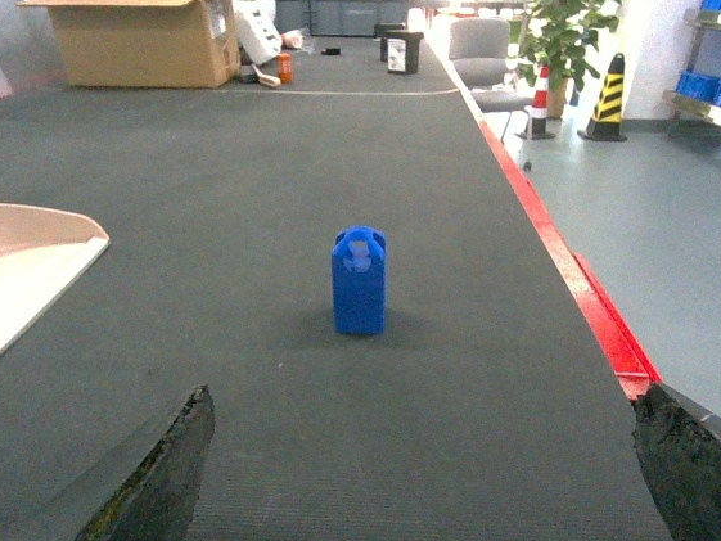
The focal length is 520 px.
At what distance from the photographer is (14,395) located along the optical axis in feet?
1.36

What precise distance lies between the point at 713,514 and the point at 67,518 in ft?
0.30

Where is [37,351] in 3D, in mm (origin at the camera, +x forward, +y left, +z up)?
(463, 288, -73)

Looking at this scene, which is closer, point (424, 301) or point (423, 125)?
point (424, 301)

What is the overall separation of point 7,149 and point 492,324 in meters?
1.05

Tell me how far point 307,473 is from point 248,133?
36.45 inches

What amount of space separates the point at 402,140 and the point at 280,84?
0.76m

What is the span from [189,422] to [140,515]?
0.055 feet

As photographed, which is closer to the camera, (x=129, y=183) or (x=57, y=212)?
(x=57, y=212)

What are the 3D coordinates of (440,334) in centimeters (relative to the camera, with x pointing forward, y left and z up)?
(47.4, -7.4, -6.0)

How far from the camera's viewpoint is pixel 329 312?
1.660 feet

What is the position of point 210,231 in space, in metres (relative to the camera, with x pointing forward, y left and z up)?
(0.686, 0.197, 0.050)

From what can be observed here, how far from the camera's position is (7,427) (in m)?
0.39

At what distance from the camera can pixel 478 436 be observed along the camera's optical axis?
1.206ft

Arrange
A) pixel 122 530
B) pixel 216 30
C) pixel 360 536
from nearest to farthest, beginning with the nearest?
pixel 122 530
pixel 360 536
pixel 216 30

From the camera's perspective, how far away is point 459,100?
1.40 meters

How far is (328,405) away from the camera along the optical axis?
39.6 centimetres

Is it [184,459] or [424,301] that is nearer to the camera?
[184,459]

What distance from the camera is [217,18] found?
5.277 feet

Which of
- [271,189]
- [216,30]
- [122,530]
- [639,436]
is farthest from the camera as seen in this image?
[216,30]

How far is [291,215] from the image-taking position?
28.86 inches

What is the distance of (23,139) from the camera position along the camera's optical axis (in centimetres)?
111.5

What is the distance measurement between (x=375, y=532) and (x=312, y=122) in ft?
3.41
